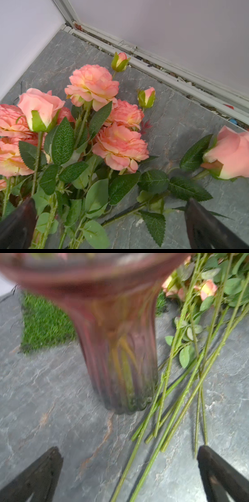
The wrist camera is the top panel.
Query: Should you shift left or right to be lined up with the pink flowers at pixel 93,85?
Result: left
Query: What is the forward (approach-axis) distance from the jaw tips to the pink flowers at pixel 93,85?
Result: 0.128 m
